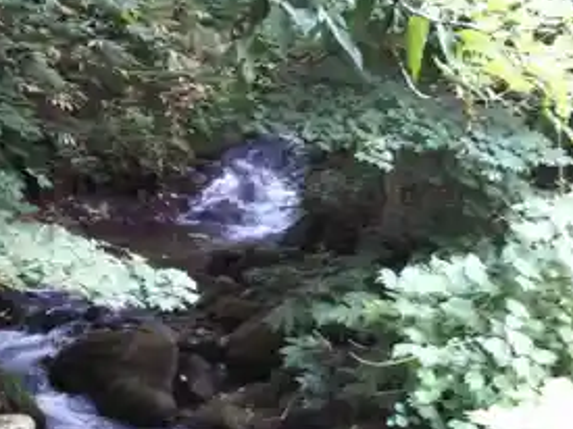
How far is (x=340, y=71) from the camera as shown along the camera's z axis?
6.30 m

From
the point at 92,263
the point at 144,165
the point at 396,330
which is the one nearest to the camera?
the point at 92,263

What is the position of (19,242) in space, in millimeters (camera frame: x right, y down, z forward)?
(-1126, 117, 4379)

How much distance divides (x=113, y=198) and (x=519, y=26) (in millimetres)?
9055

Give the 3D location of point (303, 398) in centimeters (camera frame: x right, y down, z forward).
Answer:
(10, 117, 672)

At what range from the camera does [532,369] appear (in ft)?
17.8

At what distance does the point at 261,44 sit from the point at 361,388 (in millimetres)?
3869

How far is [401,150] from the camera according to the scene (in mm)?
6527

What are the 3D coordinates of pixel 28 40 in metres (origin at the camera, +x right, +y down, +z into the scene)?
(-1.38, -0.93, 5.56)

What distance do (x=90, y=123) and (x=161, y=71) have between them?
2.29 meters

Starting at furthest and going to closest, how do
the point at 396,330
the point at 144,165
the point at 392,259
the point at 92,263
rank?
the point at 144,165 → the point at 392,259 → the point at 396,330 → the point at 92,263

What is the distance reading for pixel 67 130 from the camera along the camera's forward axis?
8.16 m

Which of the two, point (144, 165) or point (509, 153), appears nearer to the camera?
point (509, 153)

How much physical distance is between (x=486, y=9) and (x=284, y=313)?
4677 millimetres

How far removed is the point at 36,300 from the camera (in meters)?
8.05

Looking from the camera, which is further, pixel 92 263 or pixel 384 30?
pixel 92 263

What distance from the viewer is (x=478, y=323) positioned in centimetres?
579

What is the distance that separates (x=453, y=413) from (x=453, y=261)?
1015 mm

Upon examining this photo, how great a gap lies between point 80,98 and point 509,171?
3.92 metres

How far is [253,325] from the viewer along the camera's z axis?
7.59 m

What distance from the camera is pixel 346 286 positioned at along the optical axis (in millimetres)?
6970

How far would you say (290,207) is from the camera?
1108 cm

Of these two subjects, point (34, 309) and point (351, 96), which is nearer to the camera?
point (351, 96)
